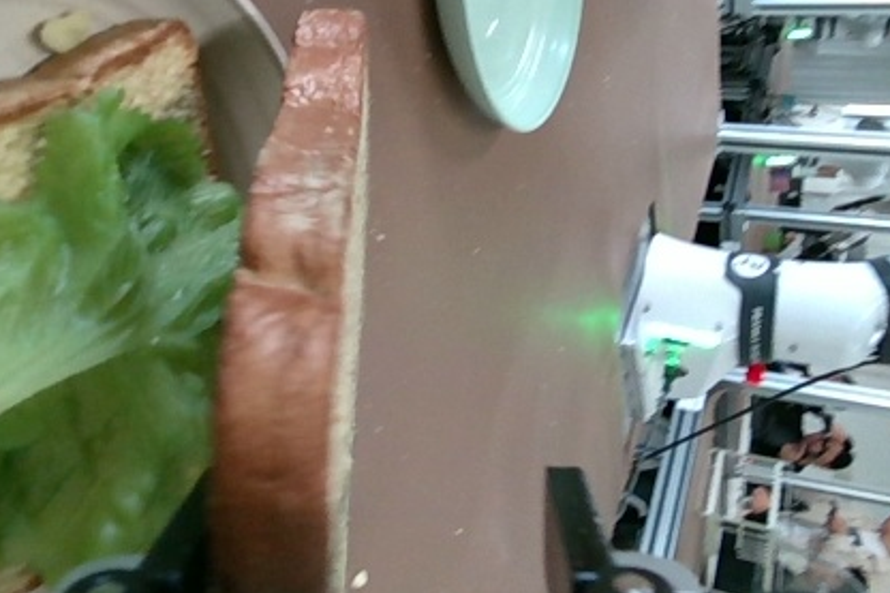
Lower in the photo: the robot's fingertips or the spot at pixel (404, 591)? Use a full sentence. In the photo, the spot at pixel (404, 591) appears lower than the robot's fingertips.
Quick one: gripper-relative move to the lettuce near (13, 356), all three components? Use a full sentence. To bring the fingertips to the lettuce near (13, 356), the gripper must move 73mm left, 32mm up and 5mm back.
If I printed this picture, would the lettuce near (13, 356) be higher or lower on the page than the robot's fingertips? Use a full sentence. In the picture, the lettuce near (13, 356) appears higher than the robot's fingertips.
